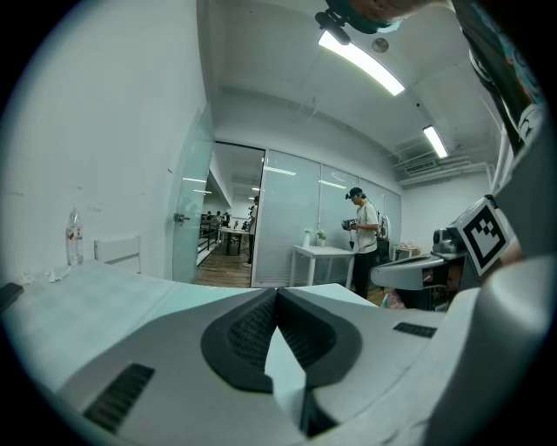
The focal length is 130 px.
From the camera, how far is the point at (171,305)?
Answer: about 27.2 cm
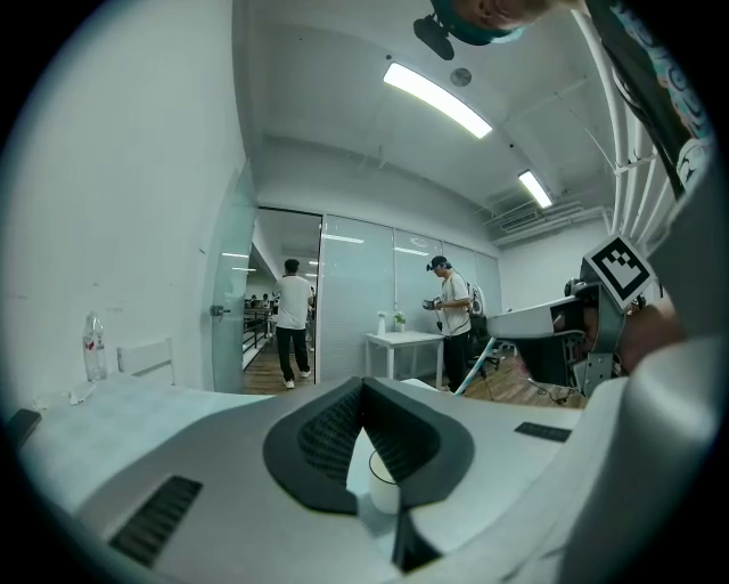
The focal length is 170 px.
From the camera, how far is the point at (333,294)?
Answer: about 213.7 cm
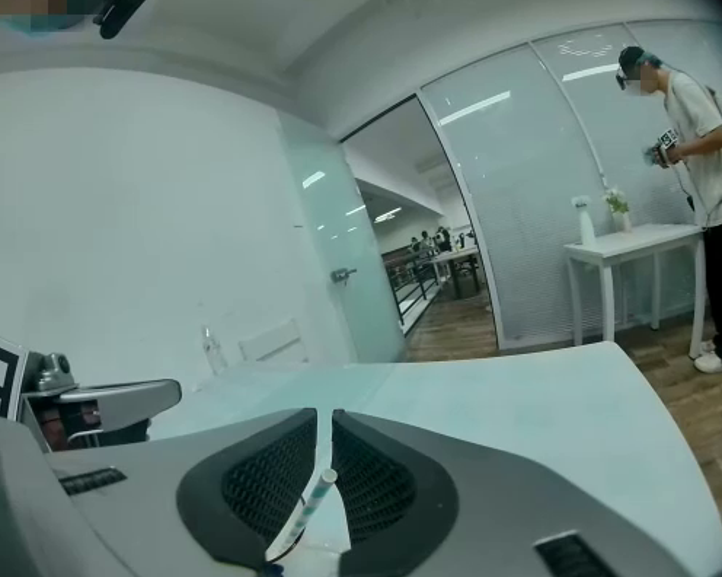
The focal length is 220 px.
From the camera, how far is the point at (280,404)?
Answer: about 45.2 cm
